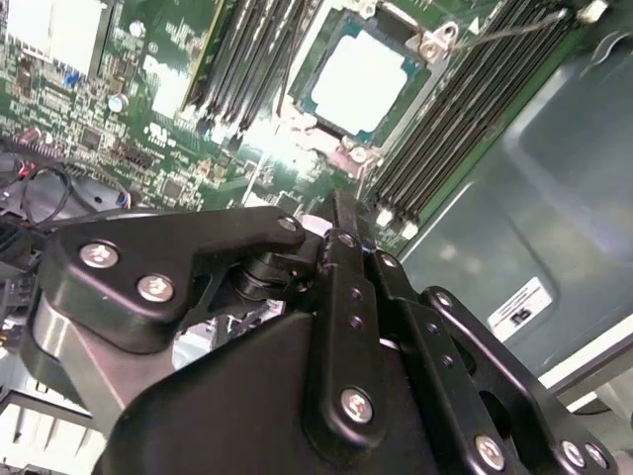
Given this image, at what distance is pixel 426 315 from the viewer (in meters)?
0.099

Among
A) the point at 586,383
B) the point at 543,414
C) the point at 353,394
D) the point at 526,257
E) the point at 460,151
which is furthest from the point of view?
the point at 460,151

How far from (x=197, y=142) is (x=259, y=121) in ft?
0.145

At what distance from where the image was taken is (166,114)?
242 millimetres

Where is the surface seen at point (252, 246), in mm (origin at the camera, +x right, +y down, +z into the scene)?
(-16, 3, 100)

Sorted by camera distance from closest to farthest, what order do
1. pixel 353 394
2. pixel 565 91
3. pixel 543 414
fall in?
pixel 353 394 < pixel 543 414 < pixel 565 91

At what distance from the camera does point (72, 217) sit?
284 mm

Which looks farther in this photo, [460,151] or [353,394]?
[460,151]

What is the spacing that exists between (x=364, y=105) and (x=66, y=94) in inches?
7.17

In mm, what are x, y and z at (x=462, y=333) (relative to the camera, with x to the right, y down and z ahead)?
(41, 27, 108)

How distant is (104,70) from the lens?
0.229 m

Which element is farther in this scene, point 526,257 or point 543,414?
point 526,257

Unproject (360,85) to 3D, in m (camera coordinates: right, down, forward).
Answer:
(0.026, -0.084, 0.220)

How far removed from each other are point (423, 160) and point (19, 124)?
0.857 feet

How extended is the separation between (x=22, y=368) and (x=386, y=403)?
0.286 meters

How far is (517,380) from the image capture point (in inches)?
3.79

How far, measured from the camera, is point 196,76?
0.657ft

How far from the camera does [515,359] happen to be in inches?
4.14

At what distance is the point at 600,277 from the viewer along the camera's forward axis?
143mm

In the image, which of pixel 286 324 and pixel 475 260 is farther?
pixel 475 260

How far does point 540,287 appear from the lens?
0.166 meters

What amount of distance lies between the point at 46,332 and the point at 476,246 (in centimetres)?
20.2

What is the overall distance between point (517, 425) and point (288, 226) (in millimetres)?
78
